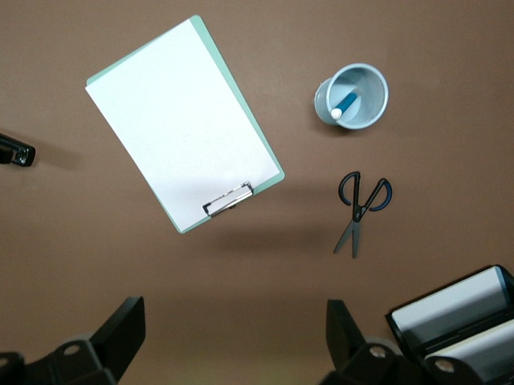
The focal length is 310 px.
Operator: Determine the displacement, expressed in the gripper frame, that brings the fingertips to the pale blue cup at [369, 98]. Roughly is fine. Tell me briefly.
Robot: Approximately 0.19 m right, 0.17 m up and 0.34 m forward.
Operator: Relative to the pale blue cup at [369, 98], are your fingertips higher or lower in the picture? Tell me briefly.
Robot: In the picture, the fingertips appear lower than the pale blue cup at [369, 98].
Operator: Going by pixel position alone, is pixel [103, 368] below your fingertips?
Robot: Yes.
